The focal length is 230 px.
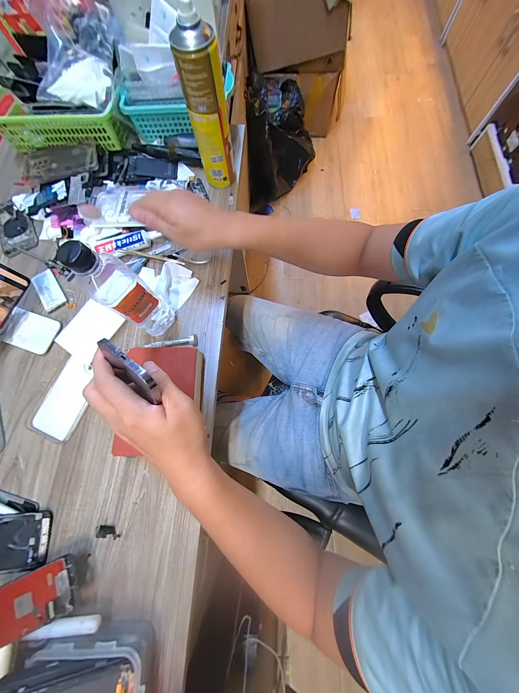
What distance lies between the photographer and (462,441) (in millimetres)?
199

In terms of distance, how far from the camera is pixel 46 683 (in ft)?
0.801

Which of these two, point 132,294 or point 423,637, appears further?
point 132,294

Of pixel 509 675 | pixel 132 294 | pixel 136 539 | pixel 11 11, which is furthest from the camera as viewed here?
pixel 11 11

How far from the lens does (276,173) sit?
4.166 ft

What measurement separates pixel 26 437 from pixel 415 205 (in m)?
1.887

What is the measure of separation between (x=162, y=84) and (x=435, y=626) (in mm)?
806

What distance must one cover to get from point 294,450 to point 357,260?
384mm

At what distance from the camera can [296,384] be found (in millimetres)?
515

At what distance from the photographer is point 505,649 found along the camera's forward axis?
0.137m

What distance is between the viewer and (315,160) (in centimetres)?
136.7

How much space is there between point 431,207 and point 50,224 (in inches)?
69.14

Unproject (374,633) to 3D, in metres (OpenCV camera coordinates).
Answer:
(0.102, 0.253, 0.200)

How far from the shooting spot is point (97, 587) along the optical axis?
319 mm

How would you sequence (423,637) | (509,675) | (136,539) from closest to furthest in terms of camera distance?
1. (509,675)
2. (423,637)
3. (136,539)

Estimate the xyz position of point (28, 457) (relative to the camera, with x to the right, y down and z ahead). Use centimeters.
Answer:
(-37.3, 18.0, 36.8)

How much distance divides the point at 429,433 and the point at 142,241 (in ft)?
1.760

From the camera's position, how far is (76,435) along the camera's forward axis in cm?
37.3

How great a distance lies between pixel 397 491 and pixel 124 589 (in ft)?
1.290

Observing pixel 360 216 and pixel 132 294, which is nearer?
pixel 132 294

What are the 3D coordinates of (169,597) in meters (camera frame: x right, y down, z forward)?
(-0.124, 0.347, 0.315)

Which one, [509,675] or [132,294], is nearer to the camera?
[509,675]

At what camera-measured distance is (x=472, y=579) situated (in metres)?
0.163
